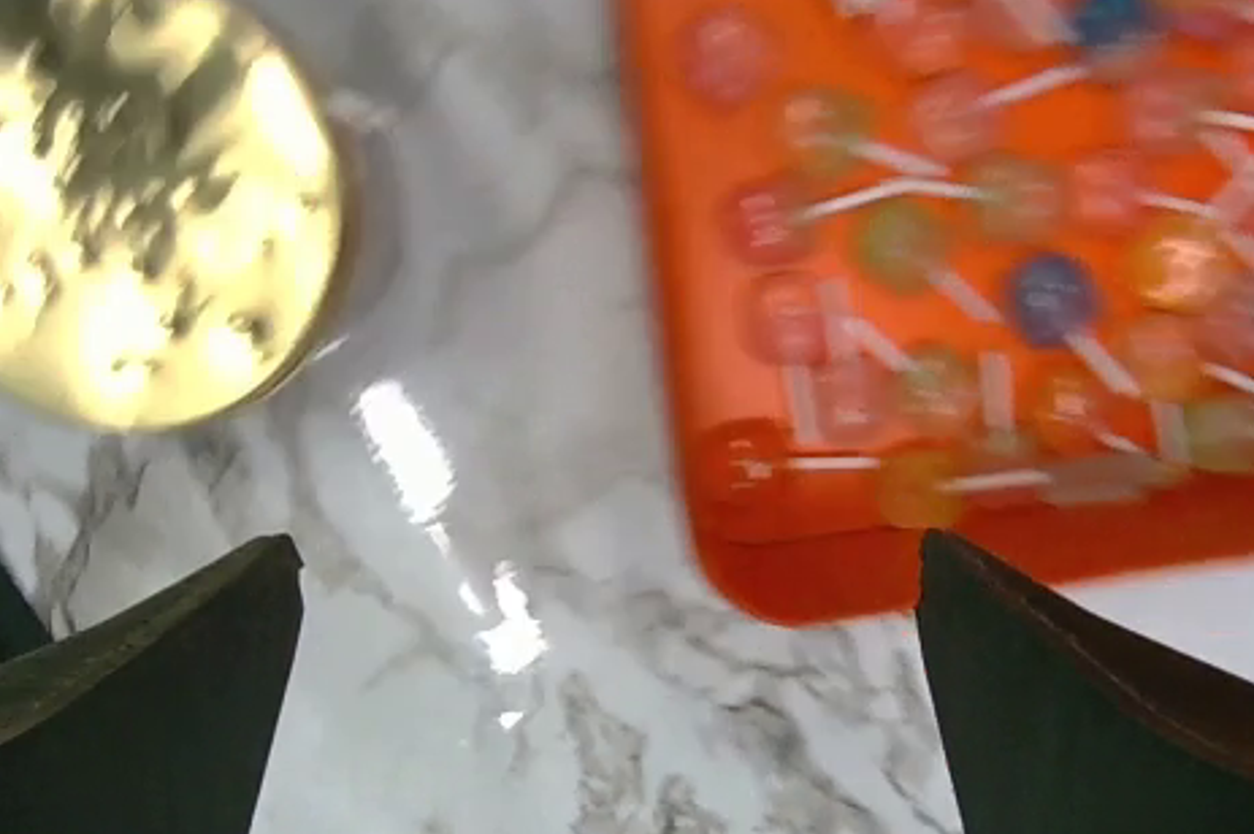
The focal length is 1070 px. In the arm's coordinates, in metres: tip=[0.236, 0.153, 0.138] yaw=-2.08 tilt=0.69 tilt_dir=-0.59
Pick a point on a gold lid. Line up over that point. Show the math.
Gold lid: at (115, 209)
Going straight down, the gripper lands at: (595, 408)
Error right in the image ≈ -0.086 m
Error up in the image ≈ 0.049 m
Image right, in the arm's axes = (cos(yaw), sin(yaw)) = (cos(-2.08), sin(-2.08)) = (-0.487, -0.873)
Image up, in the arm's axes = (-sin(yaw), cos(yaw)) = (0.873, -0.487)
Move = error right × image right + error up × image up = -0.086 × (-0.487, -0.873) + 0.049 × (0.873, -0.487) = (0.085, 0.051) m
New position = tip + move = (0.236, 0.153) + (0.085, 0.051) = (0.321, 0.204) m
Length of the move = √(0.085² + 0.051²) = 0.099 m
Lined up before the move (within 0.02 m)? 0.099 ≥ 0.02, so no
